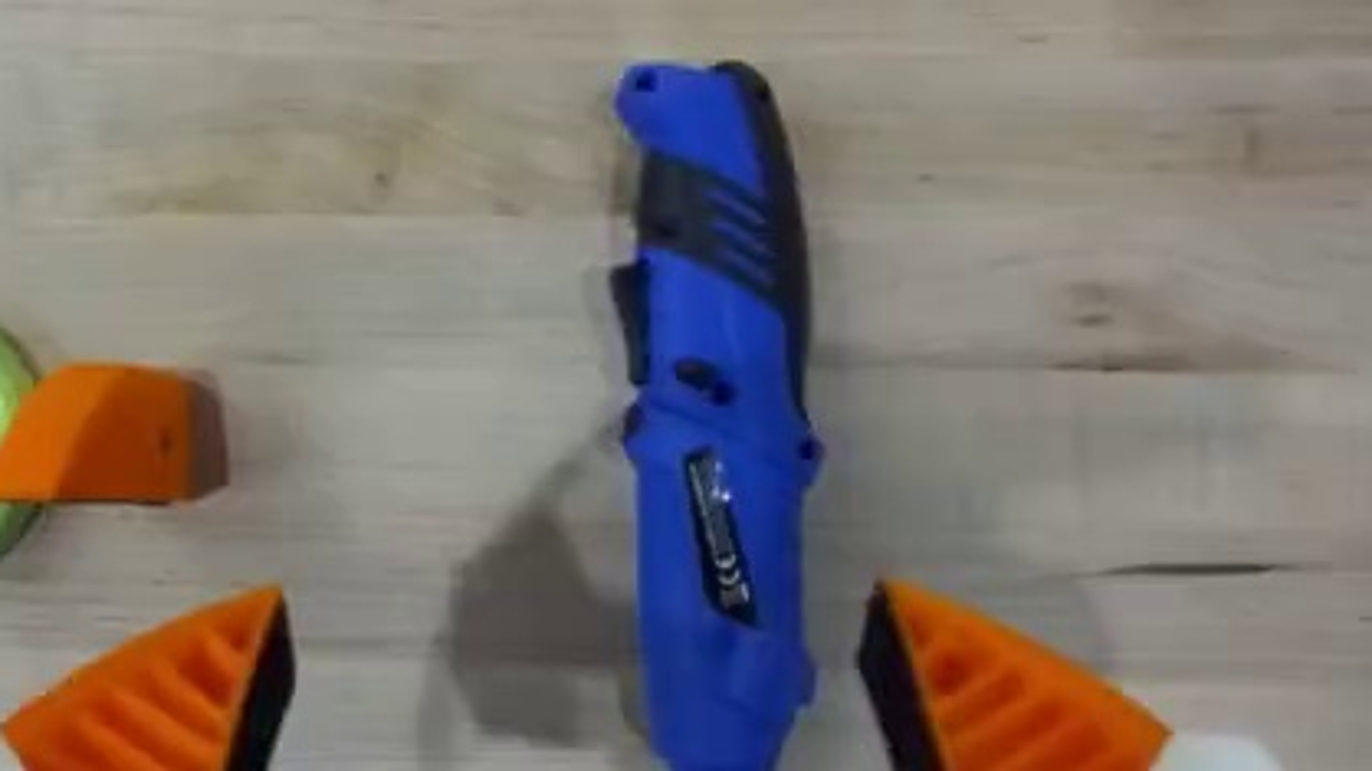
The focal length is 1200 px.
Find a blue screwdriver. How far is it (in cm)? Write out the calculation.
Position in the image: (717, 447)
Endpoints: (633, 467), (819, 455)
Apparent size = sqrt((819 - 633)**2 + (467 - 455)**2) = 186 px
Actual size ~ 5.3 cm
Depth = focal length * actual size / apparent size = 1200 * 5.3 / 186 = 34.2 cm
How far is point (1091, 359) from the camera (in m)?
0.355
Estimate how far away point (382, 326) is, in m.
0.370
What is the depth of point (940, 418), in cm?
35.9
